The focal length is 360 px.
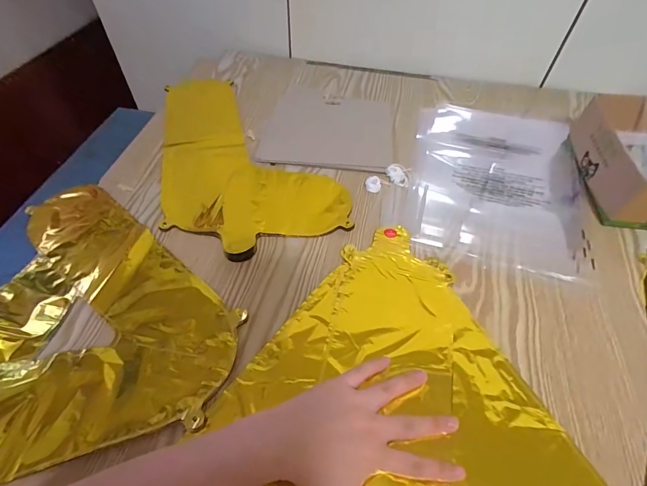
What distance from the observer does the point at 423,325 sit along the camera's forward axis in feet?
1.261

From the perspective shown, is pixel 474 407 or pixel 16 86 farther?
pixel 16 86

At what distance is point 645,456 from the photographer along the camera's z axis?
321 millimetres

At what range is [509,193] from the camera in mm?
518

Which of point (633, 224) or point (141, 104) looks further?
point (141, 104)

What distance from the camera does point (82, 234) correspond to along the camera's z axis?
1.455 feet

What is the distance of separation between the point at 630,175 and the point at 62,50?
1221 millimetres

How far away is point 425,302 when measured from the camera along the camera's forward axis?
1.316 ft

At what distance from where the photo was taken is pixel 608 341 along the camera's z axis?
385 mm

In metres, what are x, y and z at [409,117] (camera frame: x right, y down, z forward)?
(0.141, -0.209, 0.620)

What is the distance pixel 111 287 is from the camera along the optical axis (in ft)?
1.286

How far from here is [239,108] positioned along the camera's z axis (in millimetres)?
632

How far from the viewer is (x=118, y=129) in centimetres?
64.2

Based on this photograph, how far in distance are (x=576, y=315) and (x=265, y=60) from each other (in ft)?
2.198

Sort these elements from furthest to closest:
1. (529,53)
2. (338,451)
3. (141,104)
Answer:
1. (141,104)
2. (529,53)
3. (338,451)

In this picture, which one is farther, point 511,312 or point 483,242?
point 483,242

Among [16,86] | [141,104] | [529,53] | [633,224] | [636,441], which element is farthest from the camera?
[141,104]

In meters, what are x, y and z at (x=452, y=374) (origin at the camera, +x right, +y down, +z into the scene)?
(0.120, 0.124, 0.353)

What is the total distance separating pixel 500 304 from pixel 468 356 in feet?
0.248

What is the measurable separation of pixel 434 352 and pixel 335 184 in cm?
25.4

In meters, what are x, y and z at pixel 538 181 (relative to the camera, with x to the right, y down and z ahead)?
(0.298, -0.086, 0.537)

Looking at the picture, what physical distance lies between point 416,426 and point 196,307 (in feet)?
0.798

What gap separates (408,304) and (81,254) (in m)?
0.391
